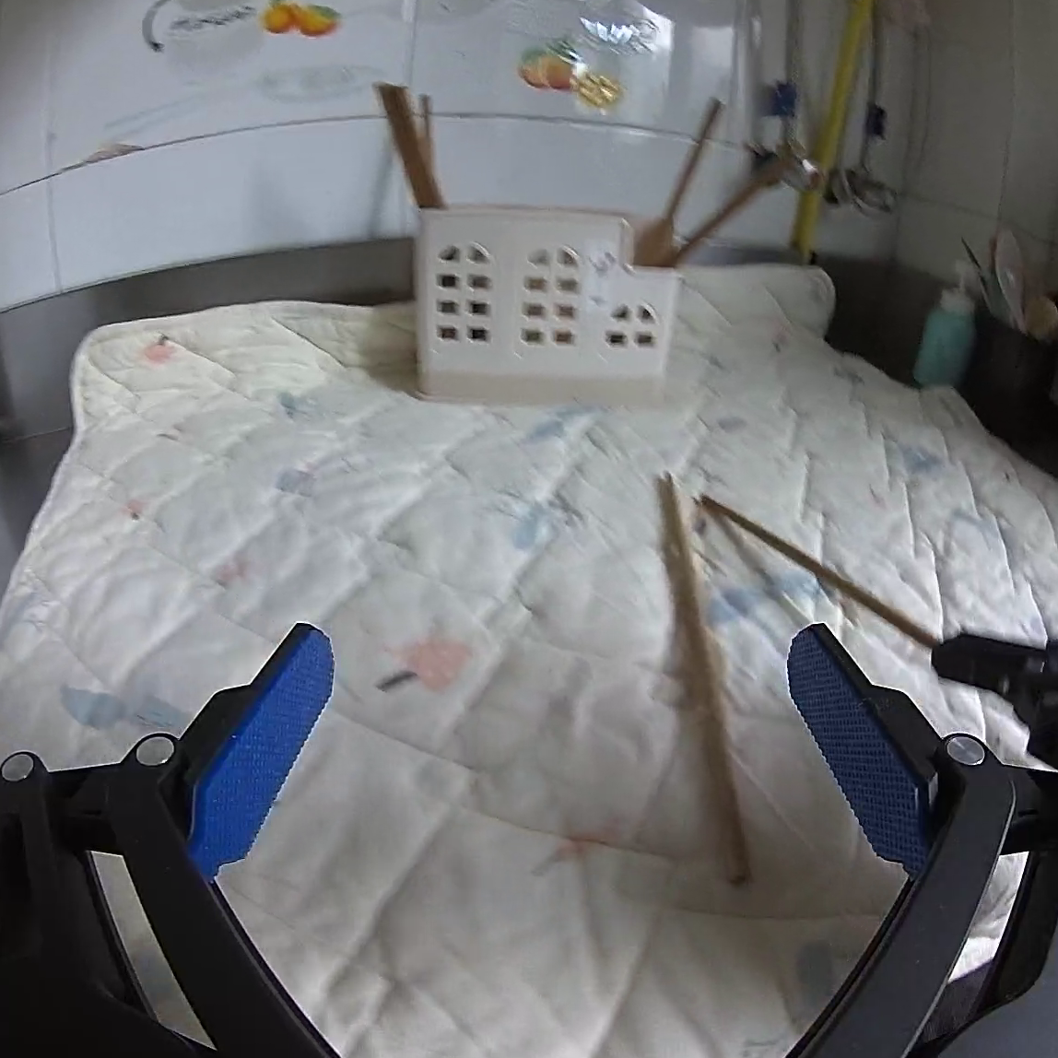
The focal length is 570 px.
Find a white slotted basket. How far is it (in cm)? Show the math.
Pixel: (536, 306)
Opposite edges: (416, 301), (674, 312)
Apparent size = sqrt((674 - 416)^2 + (312 - 301)^2) = 258 px
Actual size ≈ 18.9 cm
Distance = focal length * actual size / apparent size = 570 * 18.9 / 258 = 41.8 cm
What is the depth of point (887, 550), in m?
0.29
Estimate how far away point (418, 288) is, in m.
0.38
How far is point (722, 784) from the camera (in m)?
0.17
